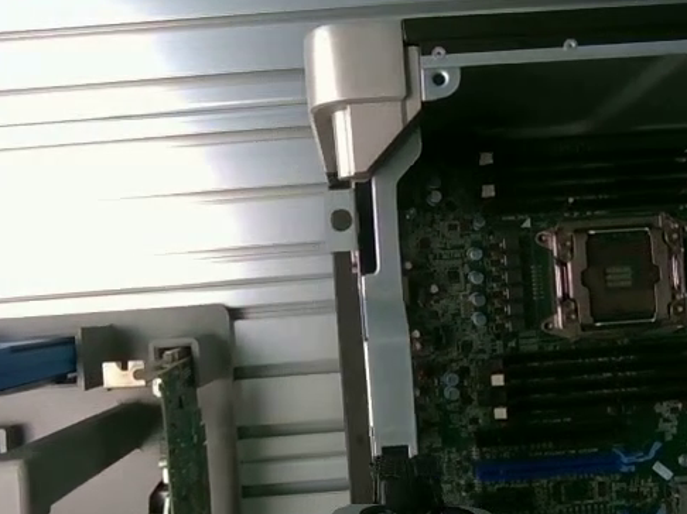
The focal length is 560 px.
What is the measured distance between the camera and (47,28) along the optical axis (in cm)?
39.2

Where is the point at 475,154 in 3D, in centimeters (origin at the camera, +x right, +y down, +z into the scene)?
(8.4, -6.4, 35.2)

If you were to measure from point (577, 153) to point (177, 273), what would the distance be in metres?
0.273

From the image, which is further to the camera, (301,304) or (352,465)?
(301,304)

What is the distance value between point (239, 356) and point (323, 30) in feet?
0.745

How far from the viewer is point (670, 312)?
0.339 meters

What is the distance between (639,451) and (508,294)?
0.127 metres

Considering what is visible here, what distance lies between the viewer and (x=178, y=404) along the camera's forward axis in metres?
0.304

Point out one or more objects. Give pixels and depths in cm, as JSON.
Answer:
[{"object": "card", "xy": [183, 449], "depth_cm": 30.7}, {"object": "motherboard", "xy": [482, 264], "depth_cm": 35.0}]

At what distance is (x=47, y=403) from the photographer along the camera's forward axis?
1.200 ft

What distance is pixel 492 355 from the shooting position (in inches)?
13.62

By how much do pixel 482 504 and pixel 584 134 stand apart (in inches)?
9.62

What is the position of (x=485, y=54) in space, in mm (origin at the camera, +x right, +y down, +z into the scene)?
(53, -76, 210)

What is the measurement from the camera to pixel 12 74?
1.284ft

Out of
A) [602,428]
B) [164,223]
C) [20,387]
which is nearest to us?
[20,387]

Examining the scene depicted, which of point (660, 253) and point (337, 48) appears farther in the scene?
point (660, 253)

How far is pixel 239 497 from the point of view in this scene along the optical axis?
36.2 cm

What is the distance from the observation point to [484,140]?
1.153 ft
